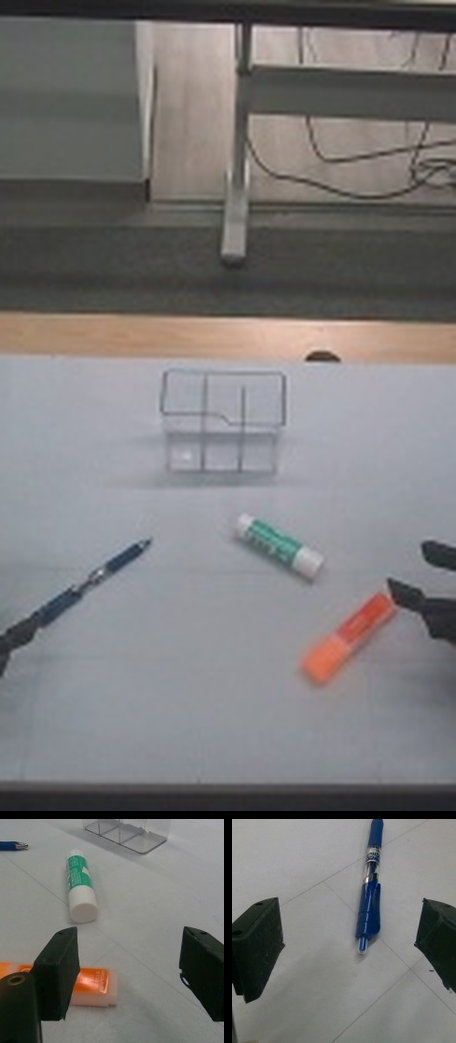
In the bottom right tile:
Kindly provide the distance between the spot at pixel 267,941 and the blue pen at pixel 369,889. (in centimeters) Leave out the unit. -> 8.7
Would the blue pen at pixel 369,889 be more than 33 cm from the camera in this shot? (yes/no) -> no
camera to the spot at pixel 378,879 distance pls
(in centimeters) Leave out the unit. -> 15.7
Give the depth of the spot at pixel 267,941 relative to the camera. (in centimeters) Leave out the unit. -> 8.8
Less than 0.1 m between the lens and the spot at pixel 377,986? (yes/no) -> no
